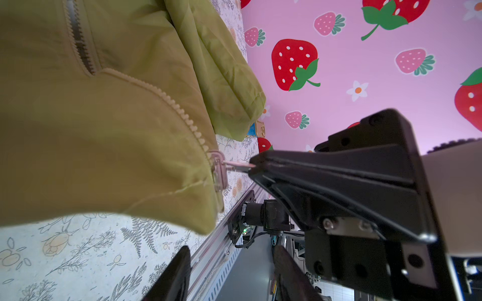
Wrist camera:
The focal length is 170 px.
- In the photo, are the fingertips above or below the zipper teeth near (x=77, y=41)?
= below
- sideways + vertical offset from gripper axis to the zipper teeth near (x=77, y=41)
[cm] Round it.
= left by 14, then up by 11
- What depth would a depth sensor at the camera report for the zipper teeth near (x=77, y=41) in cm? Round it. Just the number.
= 16
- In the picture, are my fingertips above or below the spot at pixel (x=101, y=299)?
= above
